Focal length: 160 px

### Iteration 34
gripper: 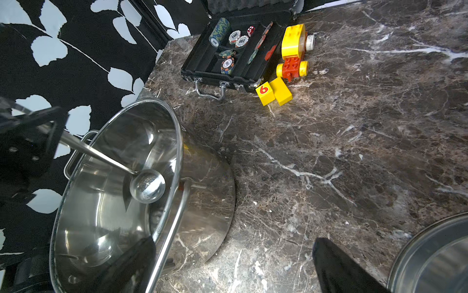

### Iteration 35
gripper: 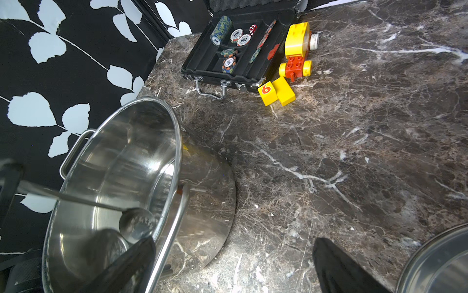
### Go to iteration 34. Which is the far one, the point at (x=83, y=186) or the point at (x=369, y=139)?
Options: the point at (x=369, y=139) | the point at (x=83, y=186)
the point at (x=83, y=186)

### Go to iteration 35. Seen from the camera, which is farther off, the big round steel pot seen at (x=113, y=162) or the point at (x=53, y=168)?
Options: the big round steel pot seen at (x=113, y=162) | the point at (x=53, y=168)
the point at (x=53, y=168)

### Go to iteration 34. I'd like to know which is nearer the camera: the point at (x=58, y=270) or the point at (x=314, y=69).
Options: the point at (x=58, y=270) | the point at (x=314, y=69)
the point at (x=58, y=270)

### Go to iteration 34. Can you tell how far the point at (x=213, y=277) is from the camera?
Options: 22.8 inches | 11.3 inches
11.3 inches

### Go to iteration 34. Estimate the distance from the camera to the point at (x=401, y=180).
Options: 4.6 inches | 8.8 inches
8.8 inches

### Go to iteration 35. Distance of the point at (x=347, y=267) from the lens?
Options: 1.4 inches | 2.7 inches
2.7 inches

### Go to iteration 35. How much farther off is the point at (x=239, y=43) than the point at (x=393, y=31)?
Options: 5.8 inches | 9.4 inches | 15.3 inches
5.8 inches

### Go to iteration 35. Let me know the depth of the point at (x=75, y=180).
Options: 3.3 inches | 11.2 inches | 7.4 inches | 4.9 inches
11.2 inches

